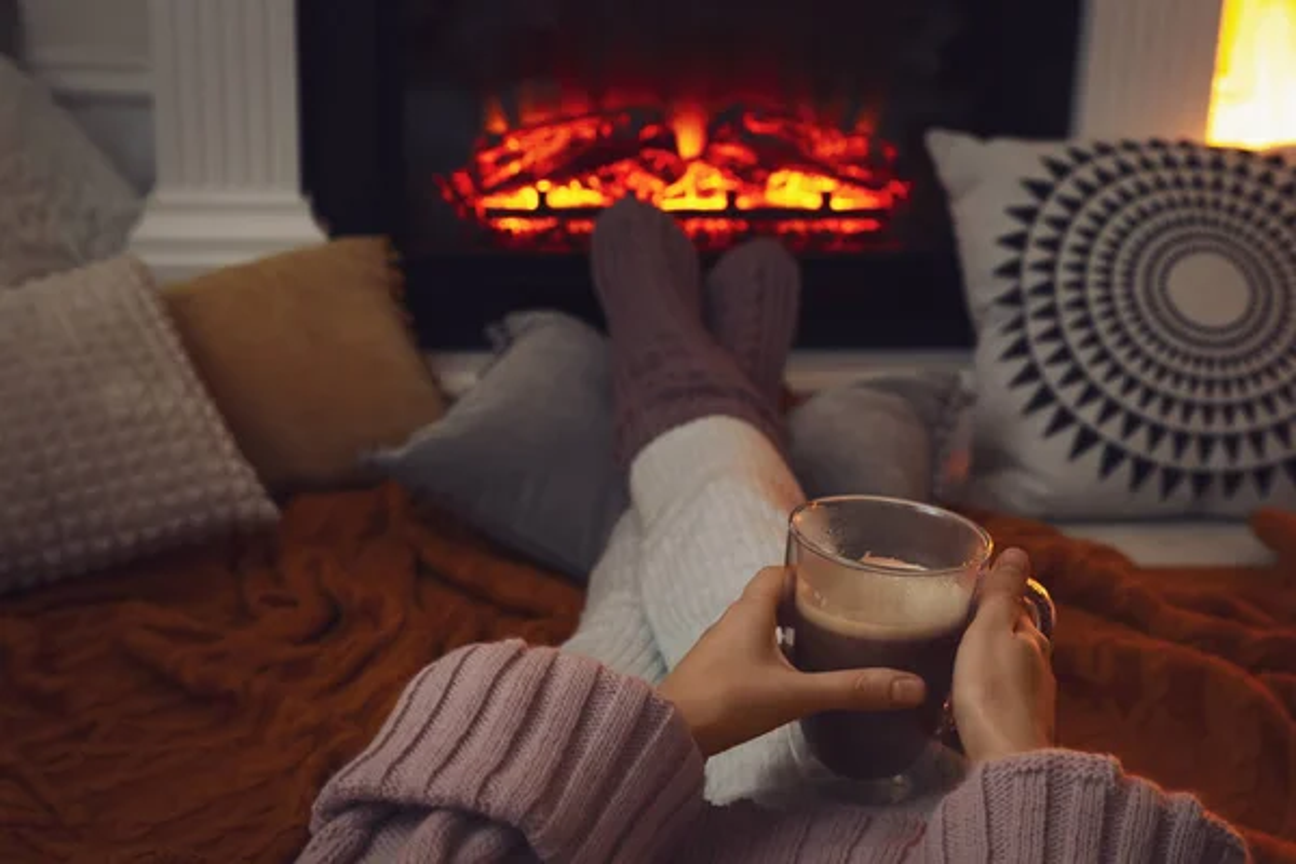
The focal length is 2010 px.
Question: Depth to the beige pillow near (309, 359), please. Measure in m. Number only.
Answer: 2.84

